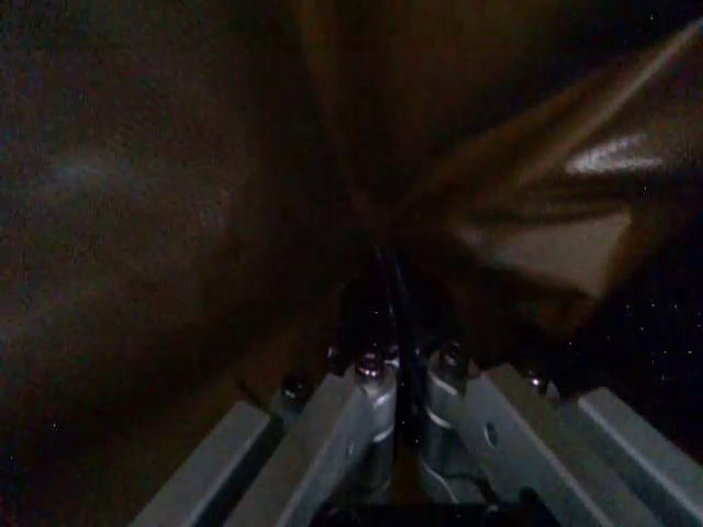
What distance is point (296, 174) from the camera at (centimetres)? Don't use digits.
fourteen centimetres
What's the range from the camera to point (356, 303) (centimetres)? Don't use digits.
eleven centimetres
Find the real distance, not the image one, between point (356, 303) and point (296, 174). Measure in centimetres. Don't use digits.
five centimetres
